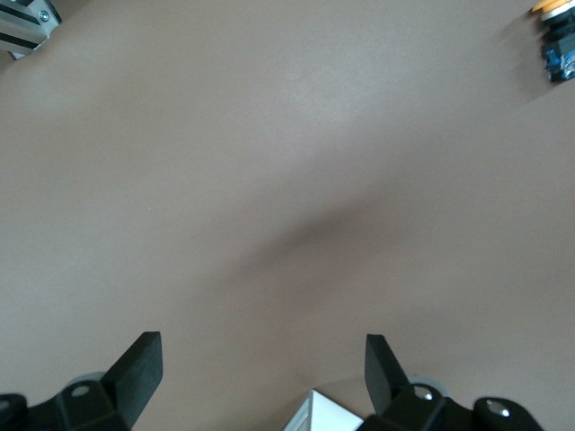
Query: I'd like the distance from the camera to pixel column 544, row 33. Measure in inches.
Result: 13.9
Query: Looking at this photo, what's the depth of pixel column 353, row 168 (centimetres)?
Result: 40.8
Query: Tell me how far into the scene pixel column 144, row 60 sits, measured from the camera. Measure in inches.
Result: 16.0
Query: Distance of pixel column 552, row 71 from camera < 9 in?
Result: no
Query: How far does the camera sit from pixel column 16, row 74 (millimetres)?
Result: 427
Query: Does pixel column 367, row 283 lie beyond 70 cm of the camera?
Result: no
